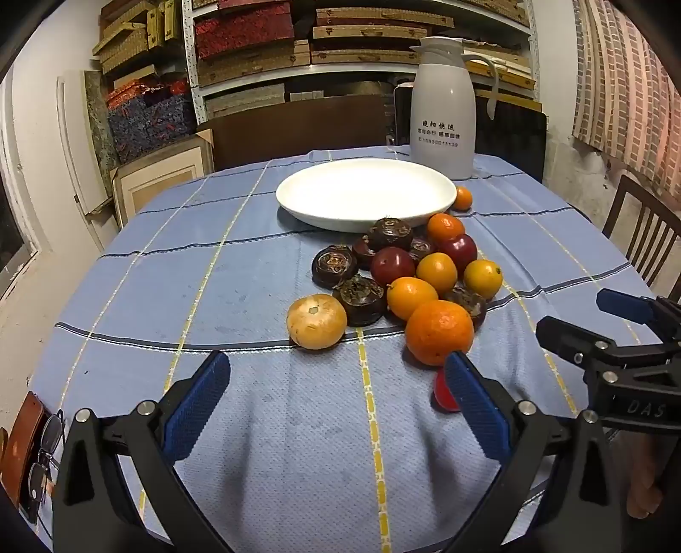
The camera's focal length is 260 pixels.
[request] the depth at the spot at 246,114?
A. 465mm
B. 979mm
[reply] B.
[request] Length of the straight line joining the spot at 193,420 and the spot at 246,114?
A. 630mm
B. 312mm
C. 1274mm
[reply] C.
[request] Please report the distance between the lens and the spot at 252,123.
A. 2684mm
B. 1646mm
C. 619mm
D. 1009mm
[reply] D.
[request] how far away is the spot at 167,366 from the spot at 252,123
A. 1836mm
B. 1172mm
[reply] B.
[request] please estimate depth for the spot at 293,168
A. 1124mm
B. 546mm
[reply] B.
